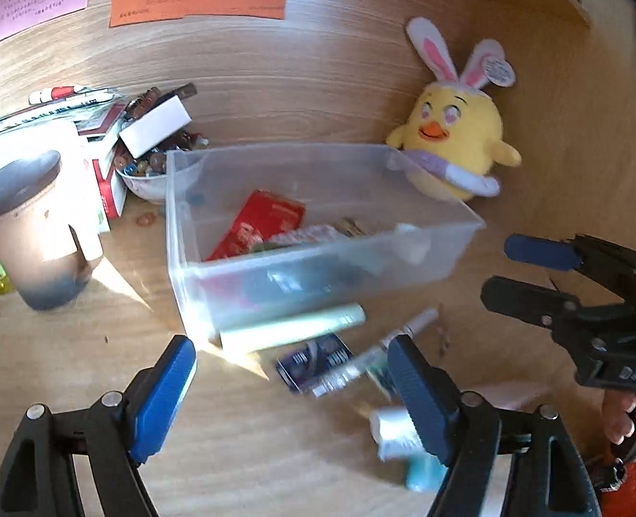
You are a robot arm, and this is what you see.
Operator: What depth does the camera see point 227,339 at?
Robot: 184 millimeters
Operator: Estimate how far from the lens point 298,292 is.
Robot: 197 millimeters
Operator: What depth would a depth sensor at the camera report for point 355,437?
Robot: 162 millimeters
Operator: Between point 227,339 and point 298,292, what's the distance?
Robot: 57 millimeters
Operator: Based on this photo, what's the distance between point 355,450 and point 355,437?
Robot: 9 millimeters
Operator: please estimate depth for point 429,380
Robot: 80 millimeters
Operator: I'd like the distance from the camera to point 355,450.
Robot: 155 millimeters
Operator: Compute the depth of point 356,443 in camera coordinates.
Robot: 159 millimeters
